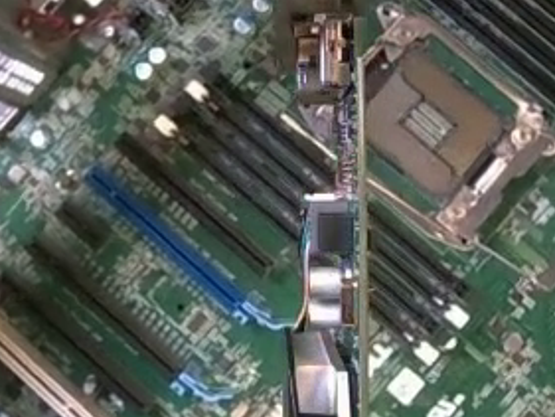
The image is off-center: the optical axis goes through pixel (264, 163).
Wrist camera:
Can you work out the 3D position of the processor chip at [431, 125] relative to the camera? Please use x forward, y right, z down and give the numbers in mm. [348, 74, -17]
